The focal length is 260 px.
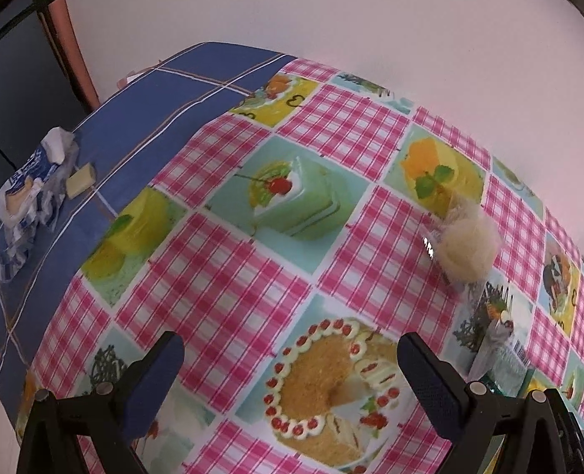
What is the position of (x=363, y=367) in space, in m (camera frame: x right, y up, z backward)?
(0.054, -0.097, -0.169)

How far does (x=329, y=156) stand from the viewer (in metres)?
0.25

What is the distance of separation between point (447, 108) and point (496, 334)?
29.0 centimetres

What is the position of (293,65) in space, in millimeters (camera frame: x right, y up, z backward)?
(3, 262, -327)

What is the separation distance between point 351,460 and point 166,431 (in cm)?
14.5

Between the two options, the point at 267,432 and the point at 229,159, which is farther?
the point at 229,159

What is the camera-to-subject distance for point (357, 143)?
0.26 metres

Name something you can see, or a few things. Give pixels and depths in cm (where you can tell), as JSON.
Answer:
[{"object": "small pale block", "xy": [81, 179], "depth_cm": 22.4}, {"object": "blue-and-white wrapper", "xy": [28, 188]}]

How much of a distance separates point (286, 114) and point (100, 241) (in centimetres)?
24.8

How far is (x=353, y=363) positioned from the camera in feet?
0.56

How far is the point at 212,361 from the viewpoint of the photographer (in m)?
0.17

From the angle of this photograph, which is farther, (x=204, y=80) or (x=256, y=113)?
(x=204, y=80)

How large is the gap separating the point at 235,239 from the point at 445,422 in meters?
0.19

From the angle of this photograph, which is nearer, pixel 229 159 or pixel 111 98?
pixel 229 159

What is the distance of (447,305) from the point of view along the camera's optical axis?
7.55 inches

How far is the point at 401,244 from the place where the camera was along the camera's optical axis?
0.705ft

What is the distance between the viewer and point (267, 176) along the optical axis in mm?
238

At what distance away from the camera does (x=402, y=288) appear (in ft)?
0.65
